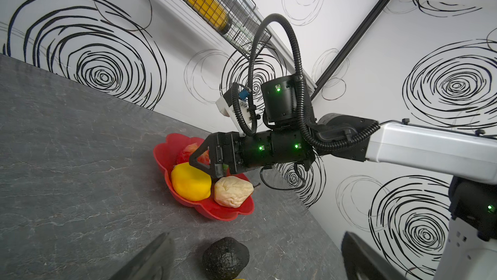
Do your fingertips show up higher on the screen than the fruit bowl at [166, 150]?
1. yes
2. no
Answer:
2
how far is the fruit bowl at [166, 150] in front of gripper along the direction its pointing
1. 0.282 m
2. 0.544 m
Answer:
1
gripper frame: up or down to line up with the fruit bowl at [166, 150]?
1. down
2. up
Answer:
1
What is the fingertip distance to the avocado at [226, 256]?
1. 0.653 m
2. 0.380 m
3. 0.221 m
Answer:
3
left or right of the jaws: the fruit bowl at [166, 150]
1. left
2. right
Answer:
1
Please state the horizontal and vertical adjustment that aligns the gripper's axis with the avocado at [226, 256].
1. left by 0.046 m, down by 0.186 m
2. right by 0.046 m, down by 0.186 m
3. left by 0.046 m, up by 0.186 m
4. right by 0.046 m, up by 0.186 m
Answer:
1
